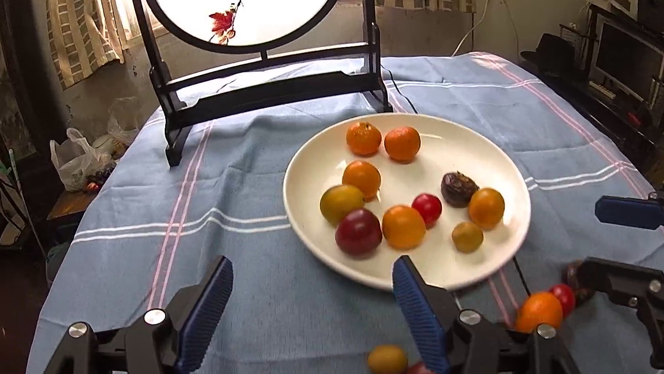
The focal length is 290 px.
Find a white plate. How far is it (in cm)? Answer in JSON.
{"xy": [450, 146], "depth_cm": 32.8}
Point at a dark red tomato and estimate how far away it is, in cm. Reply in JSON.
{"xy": [427, 205], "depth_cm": 24.0}
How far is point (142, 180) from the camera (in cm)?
36.9
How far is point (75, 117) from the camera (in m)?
1.046
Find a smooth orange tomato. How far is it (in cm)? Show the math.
Position in the image: (404, 228)
Edges: (398, 205), (409, 249)
Size in pixels = √((409 - 398)² + (249 - 205)²) = 45 px
Real size ≈ 3.8 cm
Distance from the camera = focal length · real size / size in pixels = 290 · 3.8 / 45 = 24.5 cm
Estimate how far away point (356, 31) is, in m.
0.995
